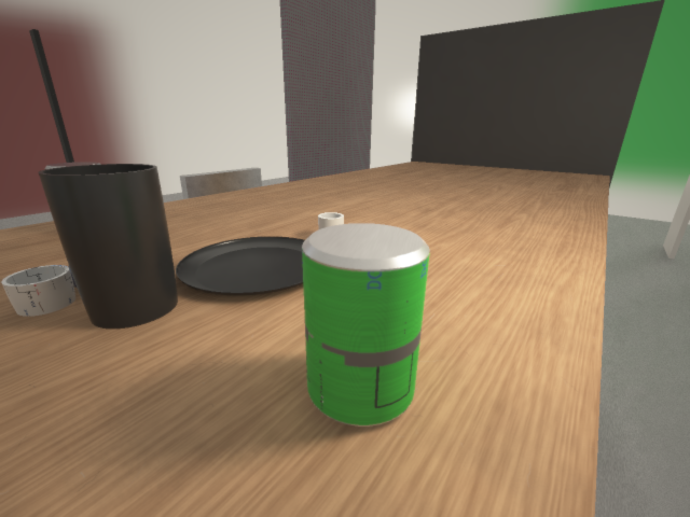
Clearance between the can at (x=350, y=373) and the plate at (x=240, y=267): 11.1 centimetres
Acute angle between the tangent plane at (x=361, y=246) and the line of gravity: 90 deg
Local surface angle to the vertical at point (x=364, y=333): 0 deg
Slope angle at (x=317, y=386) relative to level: 90 deg
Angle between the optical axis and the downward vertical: 69 deg
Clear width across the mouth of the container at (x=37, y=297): 4.4 centimetres
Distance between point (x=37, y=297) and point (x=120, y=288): 10.0 centimetres
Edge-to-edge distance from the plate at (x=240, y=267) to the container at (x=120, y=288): 0.9 centimetres
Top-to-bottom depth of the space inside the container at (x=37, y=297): 2.8 centimetres
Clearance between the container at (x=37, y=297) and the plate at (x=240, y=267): 9.5 centimetres
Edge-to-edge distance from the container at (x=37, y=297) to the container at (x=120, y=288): 2.9 centimetres
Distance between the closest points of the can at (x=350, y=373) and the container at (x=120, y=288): 16.5 centimetres
